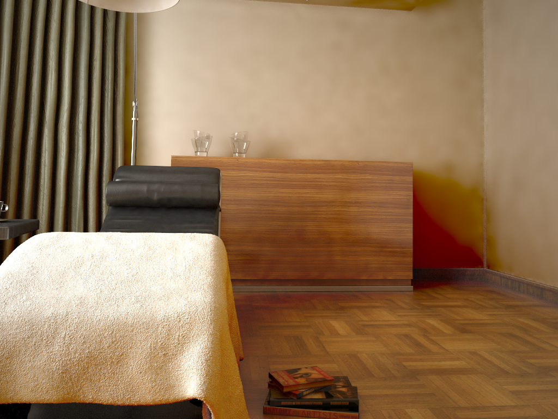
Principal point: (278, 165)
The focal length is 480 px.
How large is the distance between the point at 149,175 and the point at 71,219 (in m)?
0.88

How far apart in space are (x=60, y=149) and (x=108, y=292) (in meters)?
2.16

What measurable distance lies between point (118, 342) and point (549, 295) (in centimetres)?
295

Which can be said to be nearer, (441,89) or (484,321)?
(484,321)

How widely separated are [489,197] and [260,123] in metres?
1.92

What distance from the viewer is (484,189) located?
12.8 ft

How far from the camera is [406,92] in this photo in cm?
388

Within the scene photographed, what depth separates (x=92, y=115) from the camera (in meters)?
3.22

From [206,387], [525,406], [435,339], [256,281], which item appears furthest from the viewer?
[256,281]

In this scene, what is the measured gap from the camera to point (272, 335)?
2224 millimetres

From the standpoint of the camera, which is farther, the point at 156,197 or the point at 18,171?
the point at 18,171

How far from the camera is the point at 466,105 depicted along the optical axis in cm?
394

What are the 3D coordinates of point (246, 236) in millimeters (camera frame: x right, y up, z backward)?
(-217, -471, -3225)

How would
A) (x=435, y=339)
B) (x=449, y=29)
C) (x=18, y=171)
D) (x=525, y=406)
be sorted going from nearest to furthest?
(x=525, y=406) < (x=435, y=339) < (x=18, y=171) < (x=449, y=29)

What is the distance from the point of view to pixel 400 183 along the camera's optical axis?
337 centimetres

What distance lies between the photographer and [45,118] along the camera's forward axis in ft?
9.91

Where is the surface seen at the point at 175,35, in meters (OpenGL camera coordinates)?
(-0.79, 1.00, -3.69)

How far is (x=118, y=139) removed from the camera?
132 inches

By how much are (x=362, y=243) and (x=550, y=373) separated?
5.23 feet

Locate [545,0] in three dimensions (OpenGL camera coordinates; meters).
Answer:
(1.79, 1.11, -3.23)

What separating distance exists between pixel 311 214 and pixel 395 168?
2.22 ft

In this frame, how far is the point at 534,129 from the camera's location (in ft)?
10.8

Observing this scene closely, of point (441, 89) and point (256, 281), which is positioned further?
point (441, 89)
